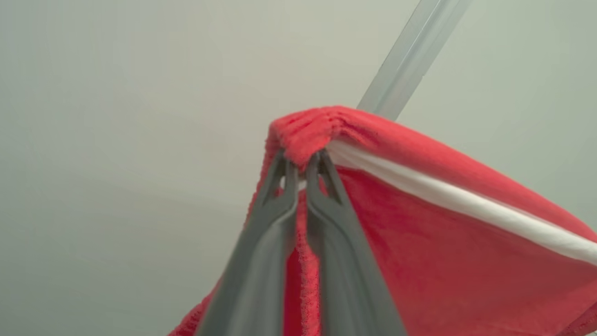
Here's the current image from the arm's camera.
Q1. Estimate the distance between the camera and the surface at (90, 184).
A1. Its depth is about 0.432 metres.

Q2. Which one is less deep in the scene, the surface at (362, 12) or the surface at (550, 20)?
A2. The surface at (362, 12) sits closer.

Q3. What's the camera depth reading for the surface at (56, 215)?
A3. Estimated at 0.440 metres.

